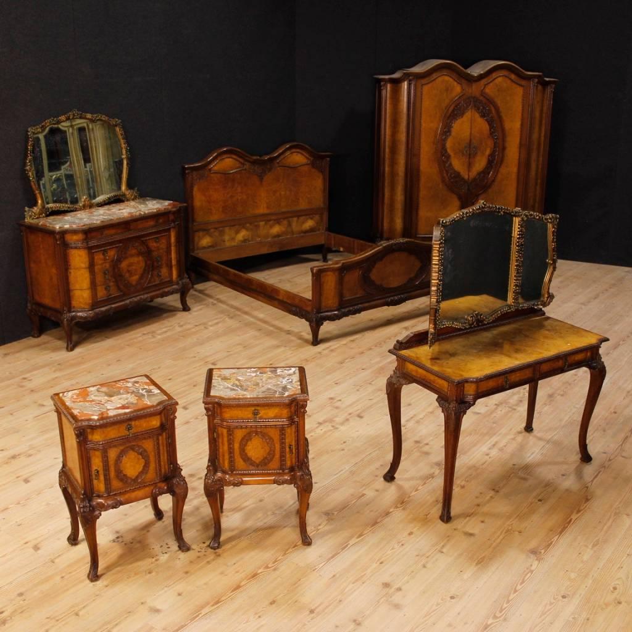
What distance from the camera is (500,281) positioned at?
13.5 feet

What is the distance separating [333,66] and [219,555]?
5.69 m

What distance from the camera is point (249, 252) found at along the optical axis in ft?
24.9

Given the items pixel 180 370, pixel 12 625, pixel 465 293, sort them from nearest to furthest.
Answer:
pixel 12 625 < pixel 465 293 < pixel 180 370

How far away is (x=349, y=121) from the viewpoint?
8.23 m

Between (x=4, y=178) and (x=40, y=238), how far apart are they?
50 centimetres

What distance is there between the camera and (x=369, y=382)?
535cm

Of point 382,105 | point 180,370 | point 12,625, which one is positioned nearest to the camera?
point 12,625

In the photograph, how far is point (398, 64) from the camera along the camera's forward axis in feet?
26.8

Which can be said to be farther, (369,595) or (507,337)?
(507,337)

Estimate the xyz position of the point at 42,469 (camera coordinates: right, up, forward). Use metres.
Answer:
(-1.38, -0.78, 4.29)

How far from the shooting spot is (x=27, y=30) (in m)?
5.80

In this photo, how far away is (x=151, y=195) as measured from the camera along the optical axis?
273 inches

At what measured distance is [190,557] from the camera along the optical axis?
3.54 meters

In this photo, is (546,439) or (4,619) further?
(546,439)

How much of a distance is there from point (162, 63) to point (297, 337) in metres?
2.54

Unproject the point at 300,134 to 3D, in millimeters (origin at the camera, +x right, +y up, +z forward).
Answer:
(-154, 1774, 8281)

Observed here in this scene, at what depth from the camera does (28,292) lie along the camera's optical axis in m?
6.11

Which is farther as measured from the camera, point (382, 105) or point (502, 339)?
point (382, 105)

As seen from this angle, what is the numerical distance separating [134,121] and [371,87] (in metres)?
2.53

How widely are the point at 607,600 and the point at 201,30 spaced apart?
5.56 m

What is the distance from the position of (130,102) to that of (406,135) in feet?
7.46

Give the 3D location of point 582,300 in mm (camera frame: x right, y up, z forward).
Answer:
(2227, 126, 7070)
